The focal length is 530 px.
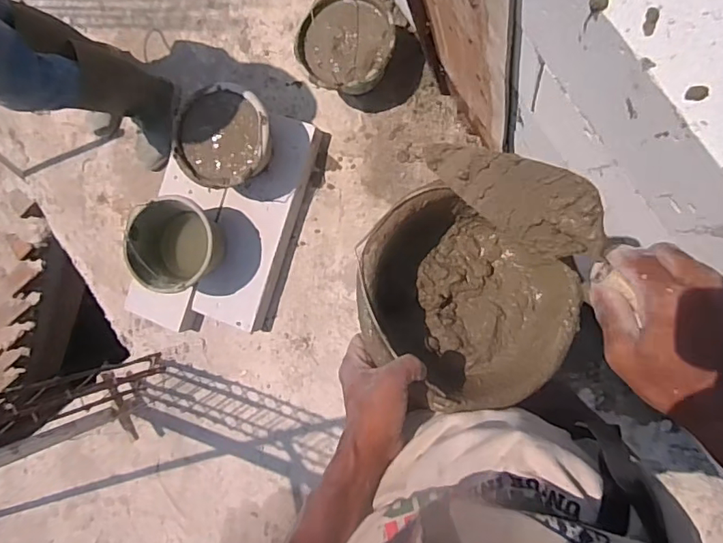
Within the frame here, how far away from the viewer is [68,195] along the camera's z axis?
1640 millimetres

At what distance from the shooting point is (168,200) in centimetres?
132.5

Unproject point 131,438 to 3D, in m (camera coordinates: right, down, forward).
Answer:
(-0.681, 0.495, 1.567)

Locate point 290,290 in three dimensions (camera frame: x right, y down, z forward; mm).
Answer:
(-201, 55, 1492)

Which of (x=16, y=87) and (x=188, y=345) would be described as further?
(x=188, y=345)

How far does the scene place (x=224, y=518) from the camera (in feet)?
5.080

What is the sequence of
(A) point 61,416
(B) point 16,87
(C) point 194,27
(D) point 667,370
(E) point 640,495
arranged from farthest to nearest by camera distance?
(C) point 194,27 > (A) point 61,416 > (B) point 16,87 > (E) point 640,495 > (D) point 667,370

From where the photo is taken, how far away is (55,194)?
1.646 metres

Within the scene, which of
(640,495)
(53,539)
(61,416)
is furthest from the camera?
(53,539)

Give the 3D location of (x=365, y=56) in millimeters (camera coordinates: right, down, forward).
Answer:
(11, -529, 1298)

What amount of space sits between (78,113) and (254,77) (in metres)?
0.562

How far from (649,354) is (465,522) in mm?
161

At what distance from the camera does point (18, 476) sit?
5.598ft

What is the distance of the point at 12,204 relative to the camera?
6.546ft

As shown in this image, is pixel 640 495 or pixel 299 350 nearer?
pixel 640 495

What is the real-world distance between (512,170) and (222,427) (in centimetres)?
135.4

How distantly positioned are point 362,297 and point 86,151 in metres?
1.432

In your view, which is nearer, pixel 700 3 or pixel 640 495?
pixel 700 3

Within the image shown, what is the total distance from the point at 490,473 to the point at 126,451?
58.19 inches

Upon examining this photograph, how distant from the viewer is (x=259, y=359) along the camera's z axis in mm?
1509

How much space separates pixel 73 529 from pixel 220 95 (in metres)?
1.425

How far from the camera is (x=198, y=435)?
1.566m

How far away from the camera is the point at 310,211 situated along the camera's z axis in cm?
147.0
